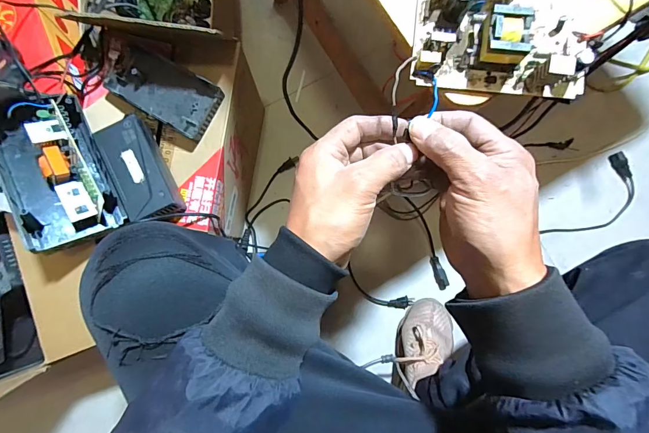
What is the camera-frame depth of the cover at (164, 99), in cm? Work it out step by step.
Opposite edges: (113, 63), (212, 119)
Real span across the line of sight ≈ 18.0 cm
Span in pixels = √((212 − 113)² + (119 − 63)²) = 114 px
Focal length ≈ 360 px
Depth = focal length × real span / span in pixels = 360 × 18.0 / 114 = 56.8 cm
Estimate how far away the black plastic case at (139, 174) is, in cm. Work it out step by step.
Opposite edges: (124, 116), (174, 221)
Real span across the line of sight ≈ 17.3 cm
Span in pixels = √((174 − 124)² + (221 − 116)²) = 116 px
Depth = focal length × real span / span in pixels = 360 × 17.3 / 116 = 53.7 cm
